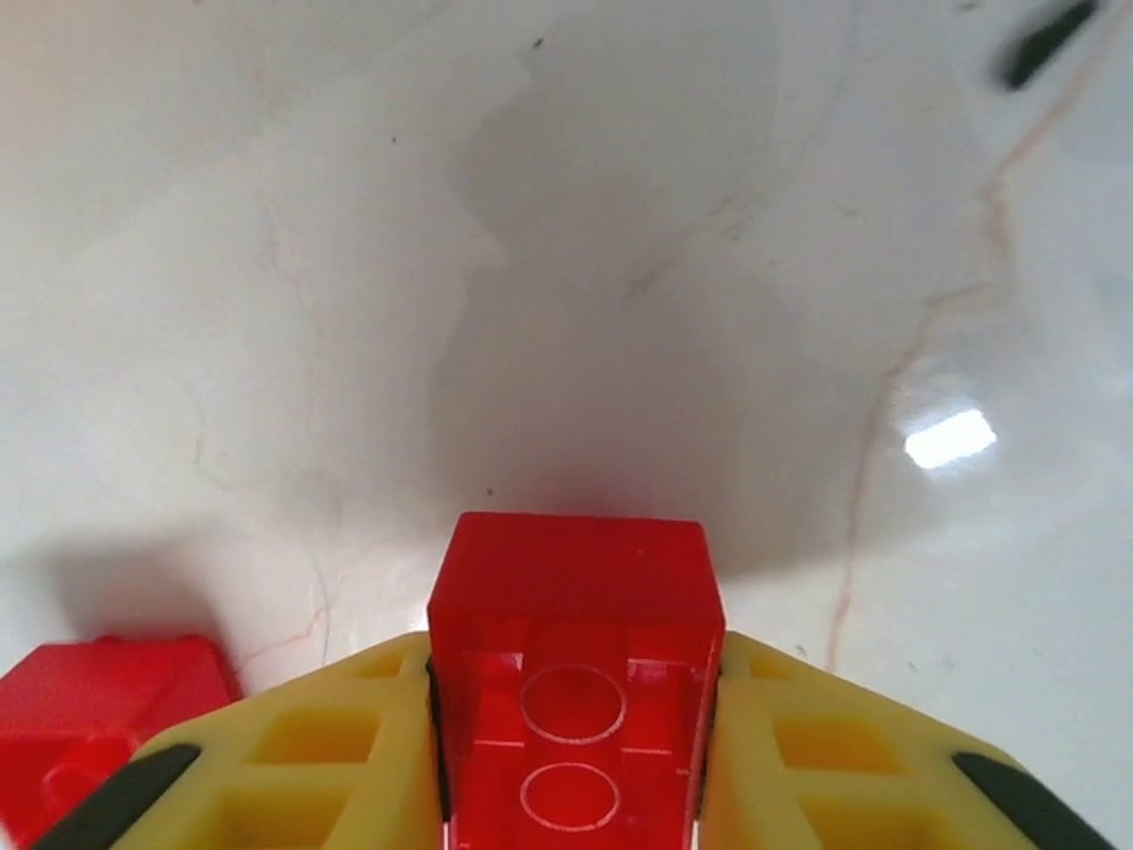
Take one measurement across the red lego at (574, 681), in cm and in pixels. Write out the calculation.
Actual size ≈ 3.0 cm
Endpoints: (438, 681), (714, 681)
Apparent size = 714 - 438 = 276 px
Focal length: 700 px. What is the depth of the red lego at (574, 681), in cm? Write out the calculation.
Depth = focal length · actual size / apparent size = 700 · 3.0 / 276 = 7.6 cm
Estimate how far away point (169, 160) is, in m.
0.087
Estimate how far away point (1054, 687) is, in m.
0.106
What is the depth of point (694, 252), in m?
0.085
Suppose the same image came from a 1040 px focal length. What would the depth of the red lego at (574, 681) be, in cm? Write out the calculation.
Depth = focal length · actual size / apparent size = 1040 · 3.0 / 276 = 11.3 cm
